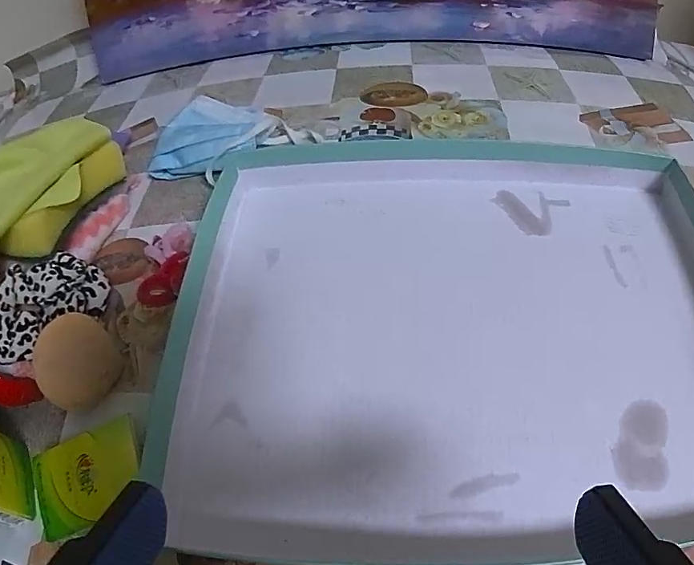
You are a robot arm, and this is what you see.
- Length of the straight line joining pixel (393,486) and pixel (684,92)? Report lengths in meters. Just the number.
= 0.438
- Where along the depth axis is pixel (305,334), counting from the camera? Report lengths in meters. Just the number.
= 0.246
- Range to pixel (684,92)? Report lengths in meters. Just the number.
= 0.363
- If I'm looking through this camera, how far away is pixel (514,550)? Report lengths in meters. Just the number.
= 0.172
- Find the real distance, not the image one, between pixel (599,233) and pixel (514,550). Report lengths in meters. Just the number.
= 0.188
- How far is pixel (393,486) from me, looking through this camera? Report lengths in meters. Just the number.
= 0.196
